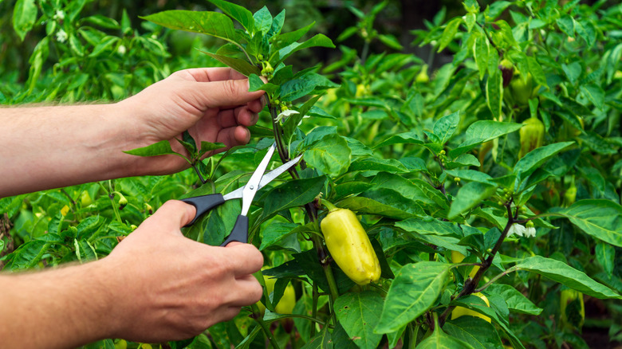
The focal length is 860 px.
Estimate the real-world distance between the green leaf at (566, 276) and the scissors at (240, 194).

284 mm

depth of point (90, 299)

642 mm

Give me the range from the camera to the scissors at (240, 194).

755 mm

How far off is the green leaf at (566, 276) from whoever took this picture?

695 mm

